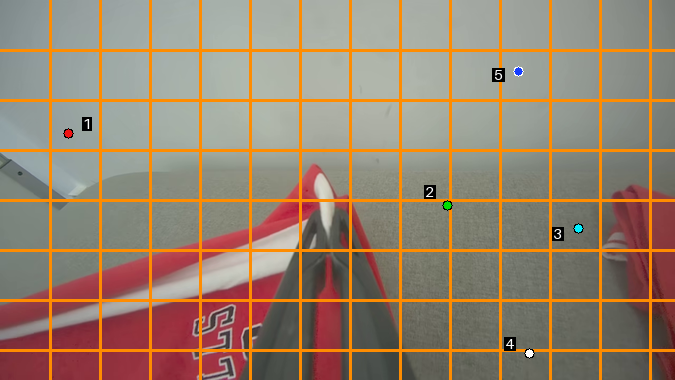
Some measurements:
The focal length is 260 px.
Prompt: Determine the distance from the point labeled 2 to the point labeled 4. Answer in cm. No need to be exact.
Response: 12 cm

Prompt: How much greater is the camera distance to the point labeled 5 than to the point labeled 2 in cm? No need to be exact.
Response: 7 cm

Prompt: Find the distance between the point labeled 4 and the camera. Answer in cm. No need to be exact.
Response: 14 cm

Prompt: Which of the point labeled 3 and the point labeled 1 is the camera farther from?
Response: the point labeled 1

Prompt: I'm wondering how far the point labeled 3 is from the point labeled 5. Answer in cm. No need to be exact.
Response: 21 cm

